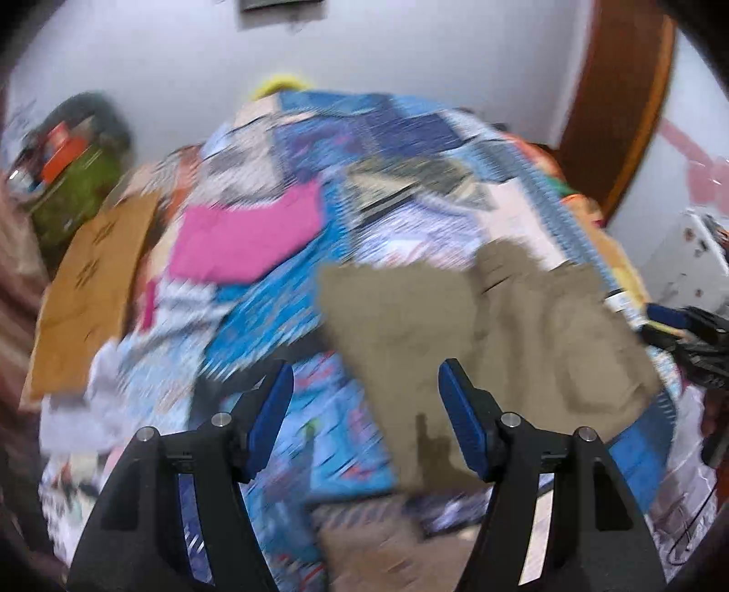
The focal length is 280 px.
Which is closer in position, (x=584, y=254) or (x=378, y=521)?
(x=378, y=521)

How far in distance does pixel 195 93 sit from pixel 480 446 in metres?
1.61

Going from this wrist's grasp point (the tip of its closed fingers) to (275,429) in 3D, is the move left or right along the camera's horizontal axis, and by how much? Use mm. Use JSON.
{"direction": "left", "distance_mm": 32}

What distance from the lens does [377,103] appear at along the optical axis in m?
0.63

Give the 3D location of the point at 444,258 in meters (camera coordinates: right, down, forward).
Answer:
(0.082, -0.038, 0.285)

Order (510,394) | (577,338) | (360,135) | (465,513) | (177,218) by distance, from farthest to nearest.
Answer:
1. (360,135)
2. (177,218)
3. (577,338)
4. (510,394)
5. (465,513)

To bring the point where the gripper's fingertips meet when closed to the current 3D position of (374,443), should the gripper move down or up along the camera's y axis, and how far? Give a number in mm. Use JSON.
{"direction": "down", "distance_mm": 63}

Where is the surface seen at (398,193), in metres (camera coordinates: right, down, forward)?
(0.042, -0.131, 0.349)

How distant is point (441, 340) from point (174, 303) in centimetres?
32.4

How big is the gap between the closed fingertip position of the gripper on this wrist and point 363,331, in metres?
0.07

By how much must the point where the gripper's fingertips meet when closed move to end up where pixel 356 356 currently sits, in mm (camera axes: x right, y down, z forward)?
(-6, 7, 54)

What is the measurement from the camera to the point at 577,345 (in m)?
0.18

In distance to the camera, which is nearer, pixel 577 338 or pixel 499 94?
pixel 577 338

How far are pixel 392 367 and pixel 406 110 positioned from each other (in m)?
0.67

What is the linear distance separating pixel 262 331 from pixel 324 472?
162mm

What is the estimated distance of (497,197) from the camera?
42.5 centimetres

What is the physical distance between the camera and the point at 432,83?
4.231ft

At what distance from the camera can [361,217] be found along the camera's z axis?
35.5 centimetres

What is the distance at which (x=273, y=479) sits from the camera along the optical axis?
0.16 meters

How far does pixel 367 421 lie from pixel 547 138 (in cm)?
272.5

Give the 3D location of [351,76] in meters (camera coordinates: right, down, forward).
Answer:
(-0.077, -1.155, 1.154)

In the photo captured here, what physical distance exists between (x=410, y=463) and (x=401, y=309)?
112 millimetres

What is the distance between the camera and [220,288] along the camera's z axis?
350mm

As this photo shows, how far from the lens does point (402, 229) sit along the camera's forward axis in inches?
11.65

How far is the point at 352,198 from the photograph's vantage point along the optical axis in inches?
15.05

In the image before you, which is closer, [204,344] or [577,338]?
[577,338]

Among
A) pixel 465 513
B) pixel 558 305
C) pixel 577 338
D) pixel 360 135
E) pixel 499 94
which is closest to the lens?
pixel 465 513
